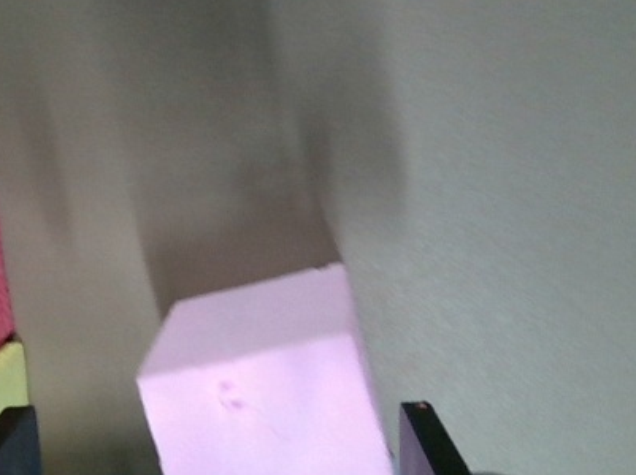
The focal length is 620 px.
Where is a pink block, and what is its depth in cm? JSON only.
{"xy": [251, 379], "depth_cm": 15.3}
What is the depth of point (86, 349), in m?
0.23
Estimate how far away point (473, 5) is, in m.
0.20
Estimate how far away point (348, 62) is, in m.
0.21
